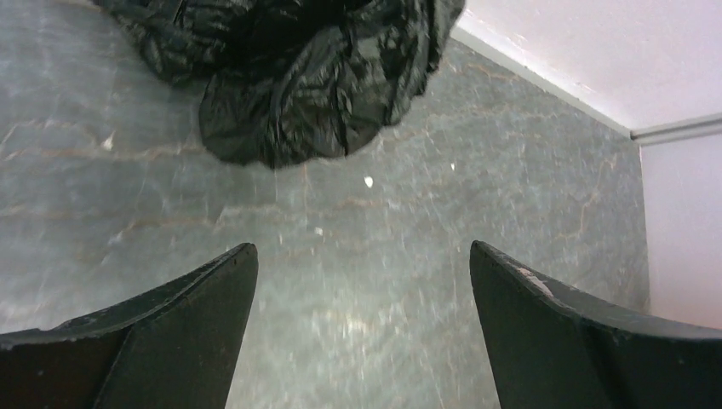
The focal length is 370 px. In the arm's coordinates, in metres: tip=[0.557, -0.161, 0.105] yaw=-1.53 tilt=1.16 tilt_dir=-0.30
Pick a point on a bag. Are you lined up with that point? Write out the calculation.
Bag: pixel (290, 76)
Where the gripper would land if lowered straight down: (272, 256)
Error right in the picture: about -0.028 m (as if seen from straight overhead; perspective puts the point's pixel right of the landing spot)
Error up in the picture: about 0.072 m
Picture right, in the arm's axes = (cos(yaw), sin(yaw)) = (cos(-1.53), sin(-1.53)) = (0.041, -0.999)
Picture up, in the arm's axes = (-sin(yaw), cos(yaw)) = (0.999, 0.041)
Move = error right * picture right + error up * picture up = -0.028 * (0.041, -0.999) + 0.072 * (0.999, 0.041) = (0.071, 0.031) m
Goal = tip + move = (0.557, -0.161) + (0.071, 0.031) = (0.628, -0.130) m
Distance to move = sqrt(0.071^2 + 0.031^2) = 0.077 m
Lined up (within 0.02 m)? 0.077 >= 0.02, so no
